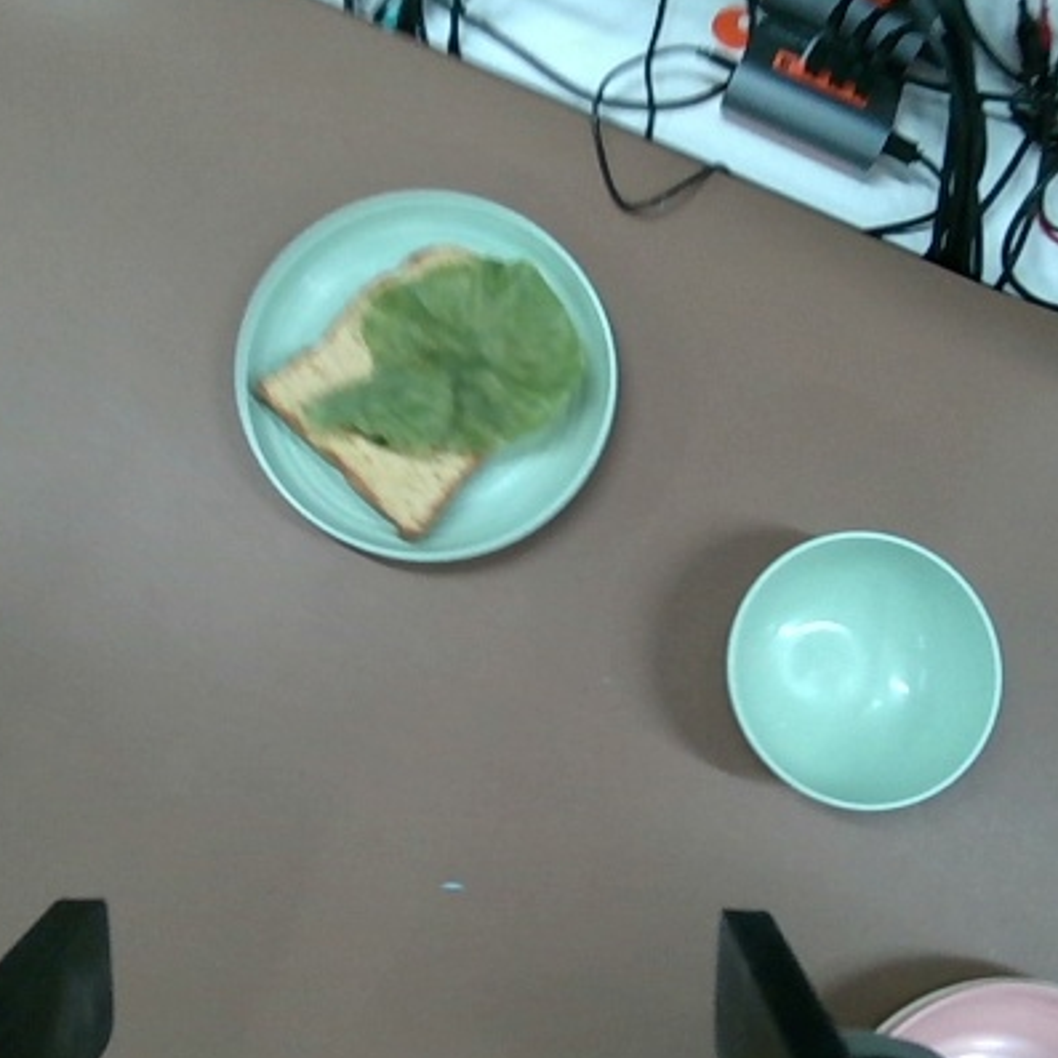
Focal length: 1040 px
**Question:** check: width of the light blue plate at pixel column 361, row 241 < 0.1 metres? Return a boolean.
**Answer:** False

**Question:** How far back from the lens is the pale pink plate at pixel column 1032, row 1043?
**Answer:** Approximately 0.520 metres.

